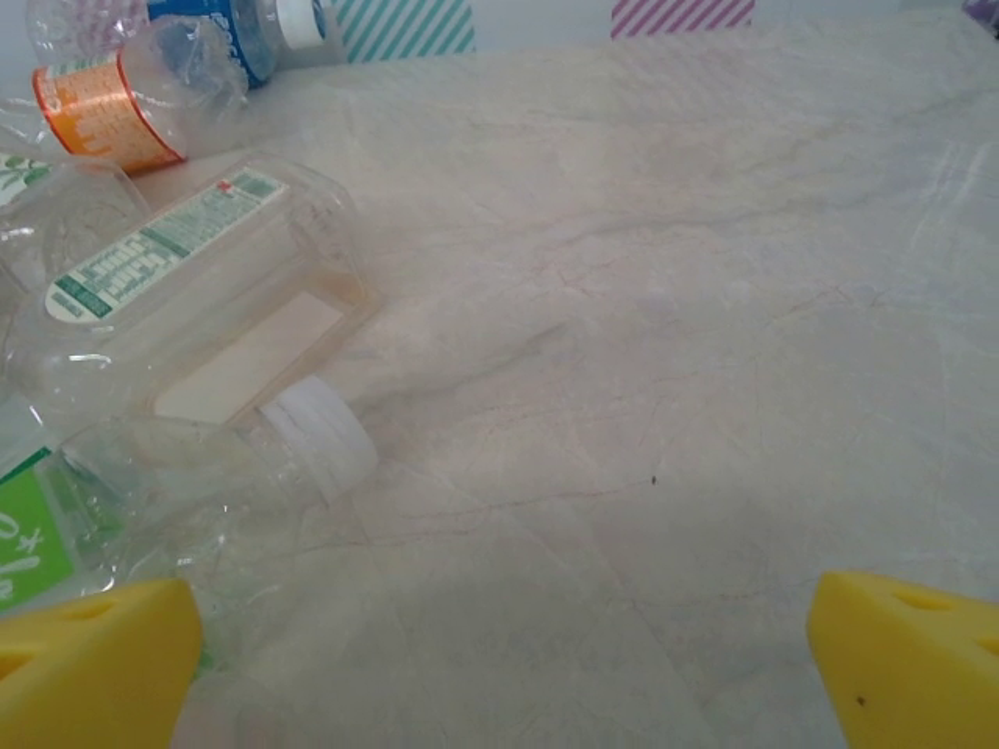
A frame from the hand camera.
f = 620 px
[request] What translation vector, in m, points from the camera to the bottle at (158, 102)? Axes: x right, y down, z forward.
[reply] [-0.161, -0.132, 0.293]
